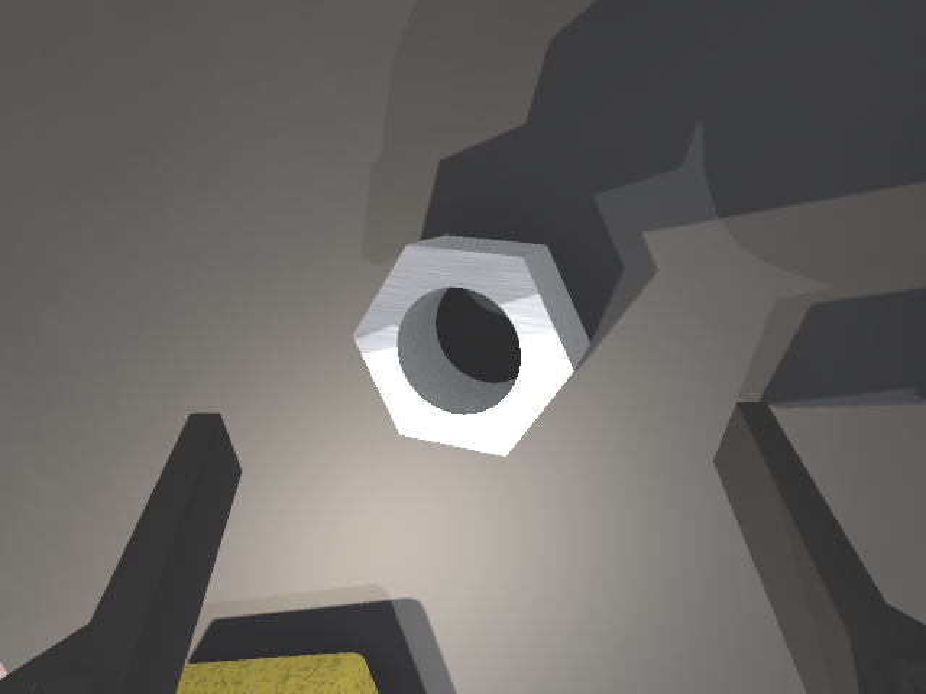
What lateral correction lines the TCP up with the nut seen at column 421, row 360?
Left: 11 millimeters.
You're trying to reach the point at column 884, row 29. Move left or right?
Right.
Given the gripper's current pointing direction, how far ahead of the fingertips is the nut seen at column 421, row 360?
About 25 millimeters.
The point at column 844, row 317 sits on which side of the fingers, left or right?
Right.
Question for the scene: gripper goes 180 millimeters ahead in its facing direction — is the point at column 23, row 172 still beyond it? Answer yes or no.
No.
